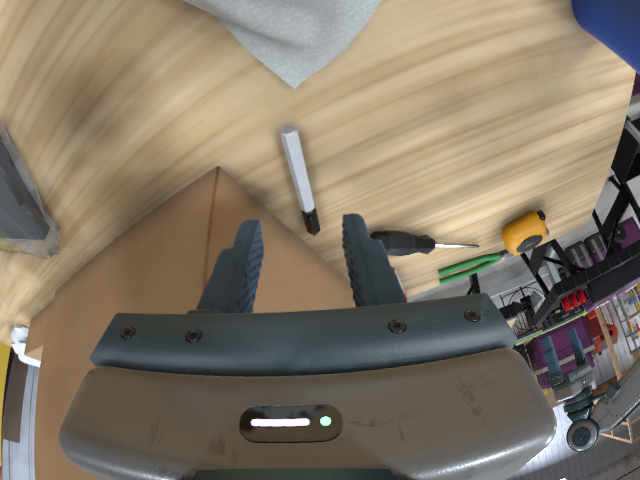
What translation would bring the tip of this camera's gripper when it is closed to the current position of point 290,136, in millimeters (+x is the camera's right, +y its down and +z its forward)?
(-14, -79, 70)

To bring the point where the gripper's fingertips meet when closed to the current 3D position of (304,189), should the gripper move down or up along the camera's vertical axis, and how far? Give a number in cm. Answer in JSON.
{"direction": "up", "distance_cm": 4.4}

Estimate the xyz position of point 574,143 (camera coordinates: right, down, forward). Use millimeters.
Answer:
(318, -120, 275)

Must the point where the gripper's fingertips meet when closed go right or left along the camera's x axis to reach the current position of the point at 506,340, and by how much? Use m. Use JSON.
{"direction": "right", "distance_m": 0.055}

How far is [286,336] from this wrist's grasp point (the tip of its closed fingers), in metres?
0.098

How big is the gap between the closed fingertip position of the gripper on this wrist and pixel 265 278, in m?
0.117

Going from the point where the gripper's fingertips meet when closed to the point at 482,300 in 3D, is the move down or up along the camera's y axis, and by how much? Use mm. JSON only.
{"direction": "down", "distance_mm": 21}

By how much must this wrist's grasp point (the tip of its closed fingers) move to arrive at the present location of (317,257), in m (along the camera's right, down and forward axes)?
(0.006, 0.027, 0.234)

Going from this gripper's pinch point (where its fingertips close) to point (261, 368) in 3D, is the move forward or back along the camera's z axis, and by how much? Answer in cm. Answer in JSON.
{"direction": "back", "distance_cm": 10.2}

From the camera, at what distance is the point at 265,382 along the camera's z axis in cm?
5.8

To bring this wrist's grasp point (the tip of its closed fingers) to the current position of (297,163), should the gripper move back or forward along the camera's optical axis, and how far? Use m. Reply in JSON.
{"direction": "forward", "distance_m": 0.094}

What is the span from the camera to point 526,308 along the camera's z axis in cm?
275.3

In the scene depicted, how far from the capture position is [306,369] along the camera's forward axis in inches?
2.40

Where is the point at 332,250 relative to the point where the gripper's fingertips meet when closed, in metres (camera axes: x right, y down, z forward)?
(0.026, 0.018, 0.243)

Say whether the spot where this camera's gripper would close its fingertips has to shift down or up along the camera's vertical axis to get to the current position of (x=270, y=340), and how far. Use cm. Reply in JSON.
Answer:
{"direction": "down", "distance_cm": 2.7}

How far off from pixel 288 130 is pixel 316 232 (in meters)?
0.136

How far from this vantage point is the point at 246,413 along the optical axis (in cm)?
5.0

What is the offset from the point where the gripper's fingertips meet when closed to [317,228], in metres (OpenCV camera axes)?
(0.007, -0.009, 0.176)
